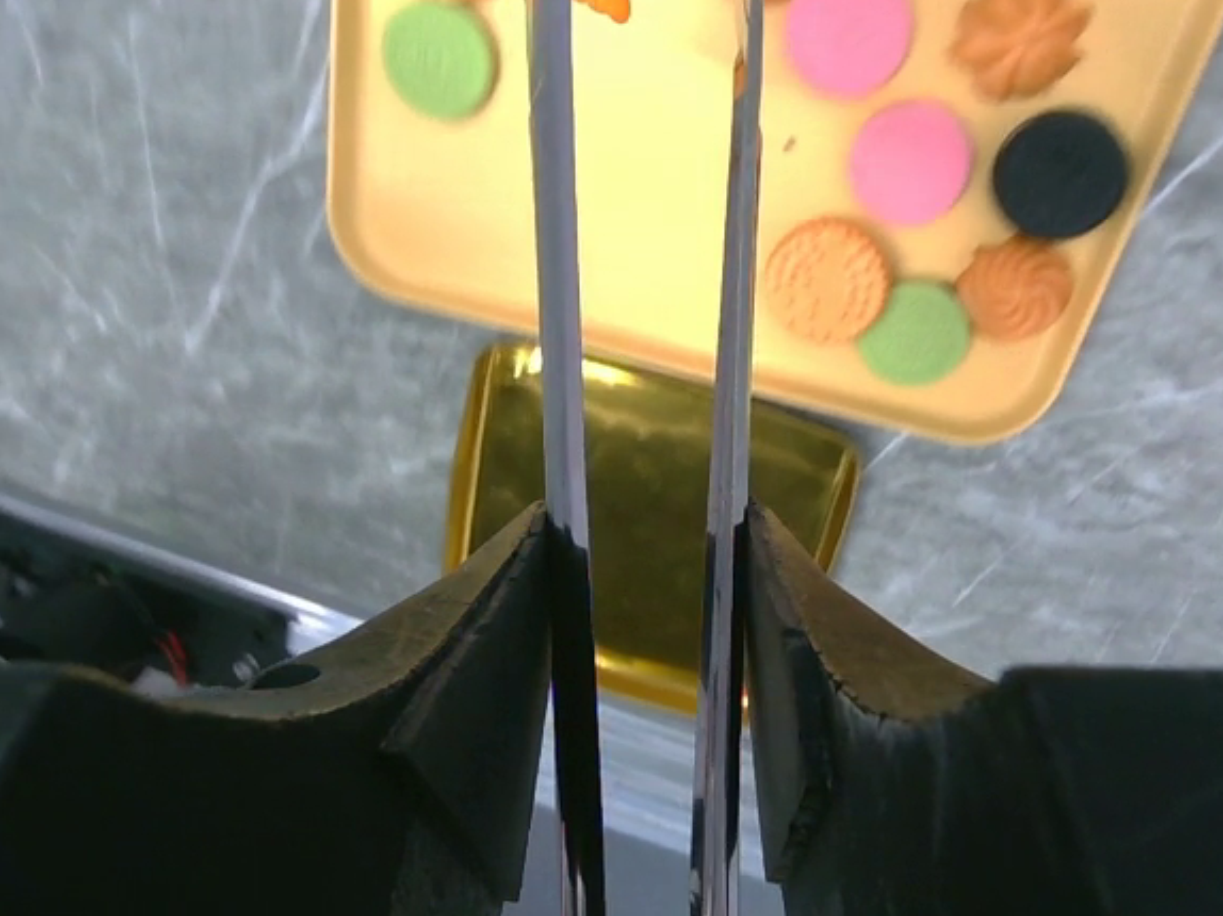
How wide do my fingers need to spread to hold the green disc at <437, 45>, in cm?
The width of the green disc at <437, 45> is 4.4 cm.
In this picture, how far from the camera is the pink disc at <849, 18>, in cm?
The depth of the pink disc at <849, 18> is 29.1 cm.
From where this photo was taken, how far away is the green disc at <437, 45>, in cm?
Looking through the camera, the green disc at <437, 45> is about 31.6 cm away.
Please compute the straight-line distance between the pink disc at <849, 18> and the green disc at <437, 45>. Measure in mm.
A straight line from the pink disc at <849, 18> to the green disc at <437, 45> would be 153 mm long.
